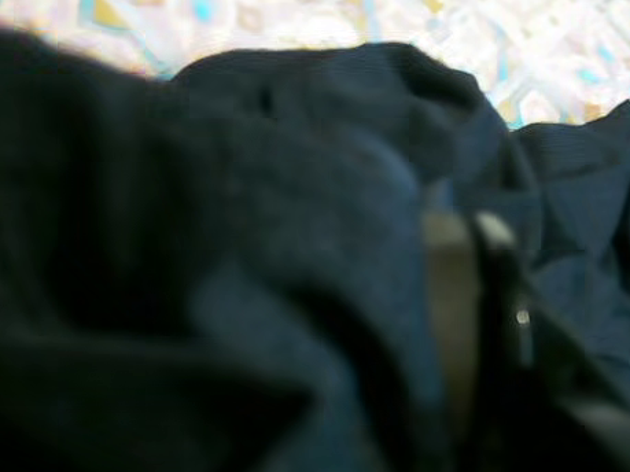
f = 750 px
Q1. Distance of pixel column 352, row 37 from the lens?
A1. About 0.375 meters.

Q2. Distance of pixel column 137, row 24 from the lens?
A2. About 0.330 meters.

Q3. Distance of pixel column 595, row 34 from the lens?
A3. About 0.460 meters.

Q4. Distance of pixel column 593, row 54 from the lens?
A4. About 0.452 meters.

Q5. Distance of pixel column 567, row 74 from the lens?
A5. About 0.430 meters.

